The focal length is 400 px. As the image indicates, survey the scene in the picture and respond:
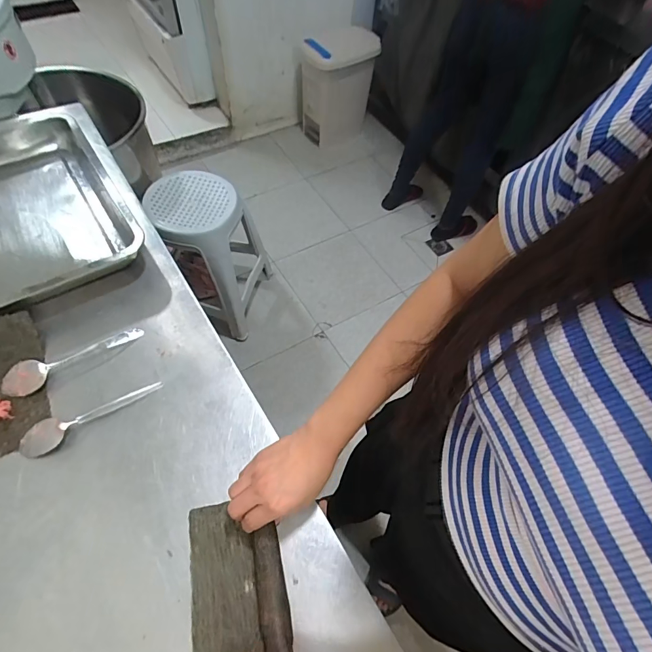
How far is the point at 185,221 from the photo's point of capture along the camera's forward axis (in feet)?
3.861

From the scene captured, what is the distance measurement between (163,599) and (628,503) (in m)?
0.428

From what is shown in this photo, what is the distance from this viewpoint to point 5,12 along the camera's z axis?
867 mm

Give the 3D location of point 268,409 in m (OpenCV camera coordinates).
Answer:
(-0.187, 0.275, 1.286)

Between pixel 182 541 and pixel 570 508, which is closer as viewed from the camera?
pixel 570 508

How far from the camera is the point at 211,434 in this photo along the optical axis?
1.604 ft

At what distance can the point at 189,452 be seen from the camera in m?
0.476

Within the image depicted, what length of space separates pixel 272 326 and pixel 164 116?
1.233 metres

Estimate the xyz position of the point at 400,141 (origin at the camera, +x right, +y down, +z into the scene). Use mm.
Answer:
(418, -1023, 2278)

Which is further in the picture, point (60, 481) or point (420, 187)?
point (420, 187)

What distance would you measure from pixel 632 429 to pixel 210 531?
0.415 meters

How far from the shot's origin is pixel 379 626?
1.268ft

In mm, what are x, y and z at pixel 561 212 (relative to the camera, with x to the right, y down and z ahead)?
(128, -61, 218)

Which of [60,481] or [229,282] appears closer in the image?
[60,481]

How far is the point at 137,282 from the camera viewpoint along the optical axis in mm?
605

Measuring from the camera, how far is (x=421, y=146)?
164.2 cm

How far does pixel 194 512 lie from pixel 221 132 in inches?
79.97

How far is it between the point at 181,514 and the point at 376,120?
2203 mm

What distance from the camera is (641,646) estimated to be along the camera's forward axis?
128 millimetres

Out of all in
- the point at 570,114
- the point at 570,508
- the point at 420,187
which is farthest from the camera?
the point at 420,187

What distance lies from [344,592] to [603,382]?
370 millimetres

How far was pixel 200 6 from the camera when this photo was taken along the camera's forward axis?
1.791m

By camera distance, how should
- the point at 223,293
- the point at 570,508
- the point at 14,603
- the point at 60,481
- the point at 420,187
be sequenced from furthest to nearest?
the point at 420,187 → the point at 223,293 → the point at 60,481 → the point at 14,603 → the point at 570,508
